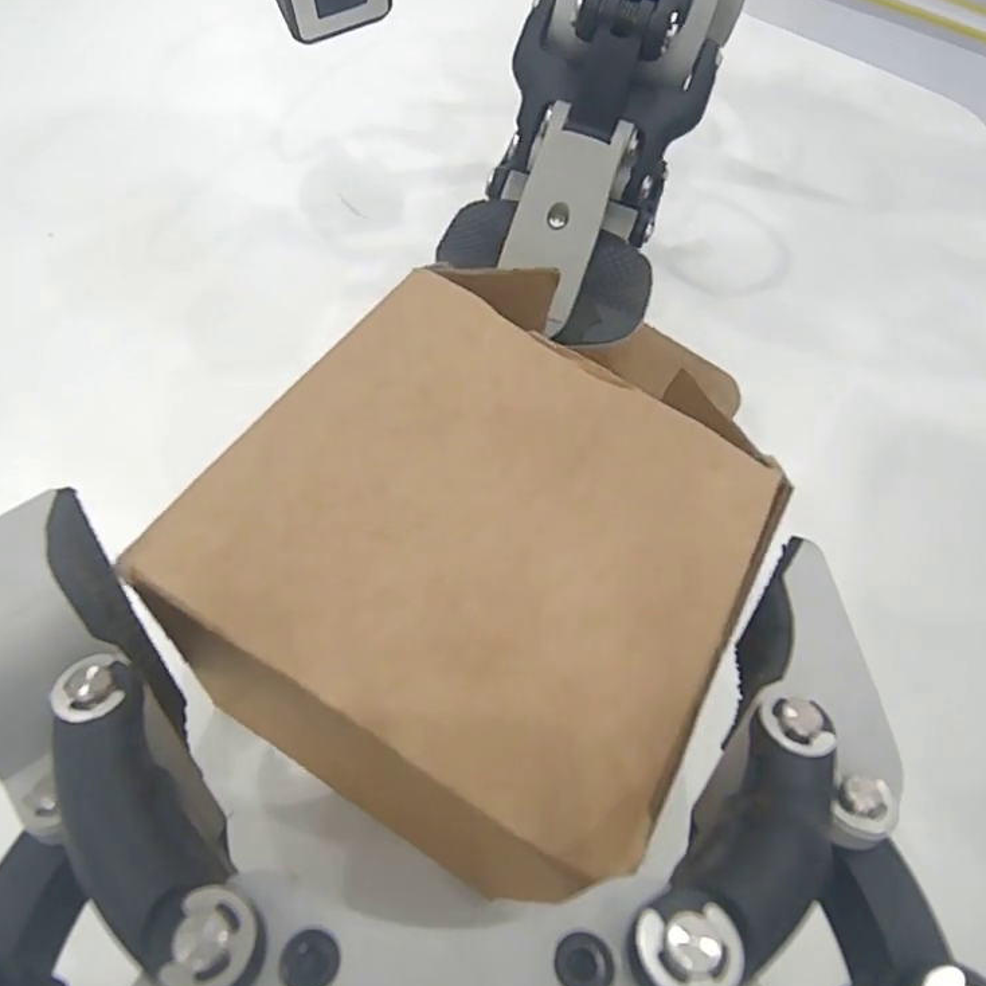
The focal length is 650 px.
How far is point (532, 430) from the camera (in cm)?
11.1
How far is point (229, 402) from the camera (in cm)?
20.5
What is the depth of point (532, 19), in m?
0.157
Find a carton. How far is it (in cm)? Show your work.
Pixel: (466, 544)
Opposite edges: (275, 401), (702, 706)
Size in pixels = sqrt((702 - 275)**2 + (706 - 401)**2) = 525 px
True size ~ 8.4 cm
Distance from the camera = focal length * true size / size in pixels = 650 * 8.4 / 525 = 10.4 cm
